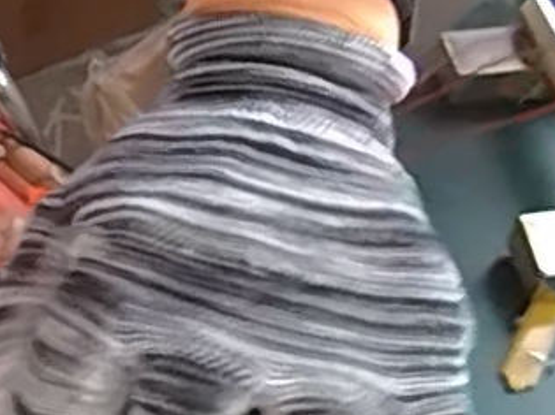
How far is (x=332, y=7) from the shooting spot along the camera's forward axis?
0.253 m

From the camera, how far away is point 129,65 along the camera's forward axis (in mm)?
1073

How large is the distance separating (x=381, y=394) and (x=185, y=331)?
1.58 inches

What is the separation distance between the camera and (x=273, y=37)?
24.6cm

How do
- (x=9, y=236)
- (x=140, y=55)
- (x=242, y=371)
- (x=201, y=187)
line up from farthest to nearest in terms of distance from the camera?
(x=140, y=55), (x=9, y=236), (x=201, y=187), (x=242, y=371)

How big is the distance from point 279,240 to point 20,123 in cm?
68.3

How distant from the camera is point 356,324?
20.5 cm

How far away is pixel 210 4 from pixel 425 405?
0.110 metres

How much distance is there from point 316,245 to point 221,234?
0.019 metres

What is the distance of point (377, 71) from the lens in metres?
0.255

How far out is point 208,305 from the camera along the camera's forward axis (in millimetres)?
198

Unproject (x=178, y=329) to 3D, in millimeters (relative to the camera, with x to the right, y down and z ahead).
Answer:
(-19, 23, 196)

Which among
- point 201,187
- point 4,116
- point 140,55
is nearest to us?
point 201,187

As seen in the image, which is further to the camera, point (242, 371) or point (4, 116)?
point (4, 116)

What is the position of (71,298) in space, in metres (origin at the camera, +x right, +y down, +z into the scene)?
(-0.040, 0.018, 0.203)

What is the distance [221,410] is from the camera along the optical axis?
0.189 meters

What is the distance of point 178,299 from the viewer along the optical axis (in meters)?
0.199

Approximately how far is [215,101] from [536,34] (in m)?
0.401

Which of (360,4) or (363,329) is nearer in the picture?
(363,329)

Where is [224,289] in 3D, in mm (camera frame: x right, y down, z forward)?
(-10, 16, 200)

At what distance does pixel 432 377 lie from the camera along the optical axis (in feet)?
0.691

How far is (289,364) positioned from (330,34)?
89 millimetres

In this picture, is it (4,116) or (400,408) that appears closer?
(400,408)
